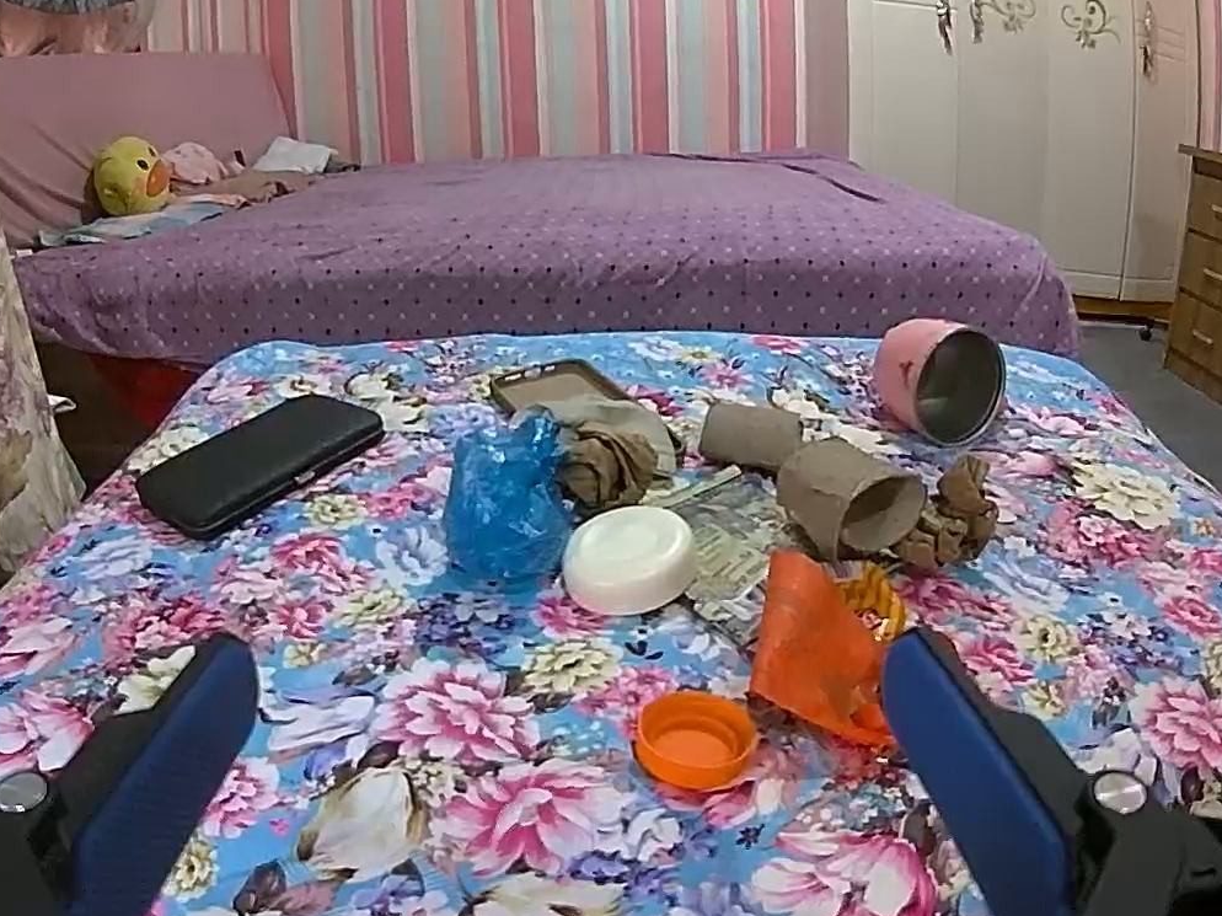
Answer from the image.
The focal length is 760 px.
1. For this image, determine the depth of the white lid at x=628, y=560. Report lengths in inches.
Close to 12.6 inches.
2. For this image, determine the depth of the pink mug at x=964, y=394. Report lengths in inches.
Close to 18.2 inches.
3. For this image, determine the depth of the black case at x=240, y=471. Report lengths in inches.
Close to 16.2 inches.
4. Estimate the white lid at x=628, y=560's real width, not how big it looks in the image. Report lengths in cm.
It's about 5.7 centimeters across.
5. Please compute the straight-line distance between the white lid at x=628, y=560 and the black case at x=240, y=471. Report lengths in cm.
It's about 23.6 centimeters.
